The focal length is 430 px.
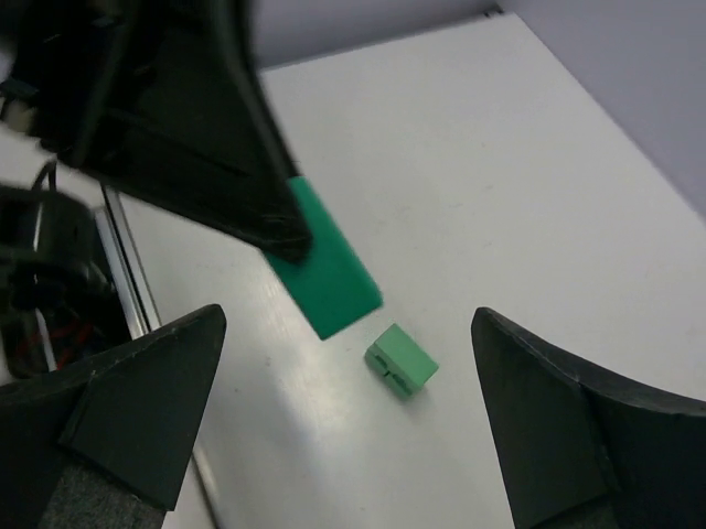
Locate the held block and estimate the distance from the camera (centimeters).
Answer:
(328, 268), 17.6 centimeters

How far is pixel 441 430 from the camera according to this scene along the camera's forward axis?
432 mm

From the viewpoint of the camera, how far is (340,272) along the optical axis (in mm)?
176

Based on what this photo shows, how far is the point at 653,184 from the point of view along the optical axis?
611mm

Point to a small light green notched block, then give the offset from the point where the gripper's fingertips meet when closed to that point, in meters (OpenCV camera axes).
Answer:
(400, 360), offset (0.041, 0.073, 0.250)

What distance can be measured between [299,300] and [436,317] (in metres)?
0.328

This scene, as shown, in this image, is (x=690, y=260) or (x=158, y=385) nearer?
(x=158, y=385)

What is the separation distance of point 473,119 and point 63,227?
523mm

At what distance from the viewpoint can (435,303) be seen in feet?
1.614

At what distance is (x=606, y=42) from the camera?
63.4 centimetres

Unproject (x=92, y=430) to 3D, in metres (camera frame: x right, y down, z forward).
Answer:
(-0.050, 0.031, 0.078)

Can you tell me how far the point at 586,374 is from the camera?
0.286 ft

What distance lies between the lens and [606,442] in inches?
2.62

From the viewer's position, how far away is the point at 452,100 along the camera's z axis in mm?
640

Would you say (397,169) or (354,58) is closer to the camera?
(397,169)

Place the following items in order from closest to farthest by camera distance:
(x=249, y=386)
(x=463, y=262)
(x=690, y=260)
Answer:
1. (x=249, y=386)
2. (x=463, y=262)
3. (x=690, y=260)

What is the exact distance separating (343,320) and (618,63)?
0.670 m

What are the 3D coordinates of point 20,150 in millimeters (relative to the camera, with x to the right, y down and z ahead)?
(-412, -133, 514)

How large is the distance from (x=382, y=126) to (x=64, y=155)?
497 millimetres
